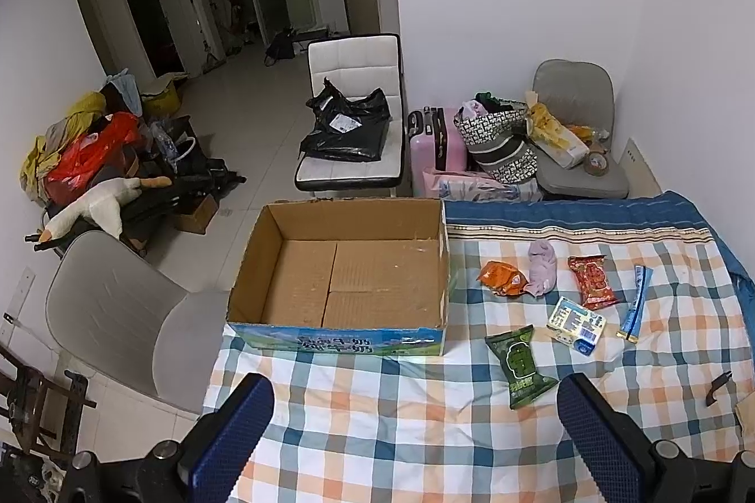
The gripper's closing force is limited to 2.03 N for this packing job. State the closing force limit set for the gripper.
The closing force is limited to 2.03 N.
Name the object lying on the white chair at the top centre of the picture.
A black plastic bag
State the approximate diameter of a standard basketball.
A standard basketball is about 24 centimetres in diameter.
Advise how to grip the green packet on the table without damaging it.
Gently, by a sealed end
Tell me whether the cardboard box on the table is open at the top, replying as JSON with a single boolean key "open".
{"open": true}
What would you say the width of the orange packet at [502, 277] is, in cm?
About 8.0cm.
